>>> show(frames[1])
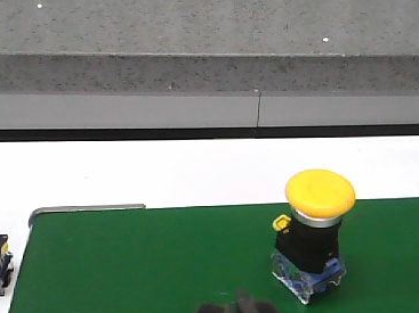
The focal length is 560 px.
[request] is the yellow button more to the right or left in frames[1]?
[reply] right
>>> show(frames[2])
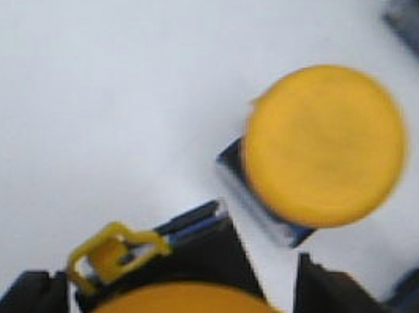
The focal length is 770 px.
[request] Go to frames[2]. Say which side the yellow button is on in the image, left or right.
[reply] right
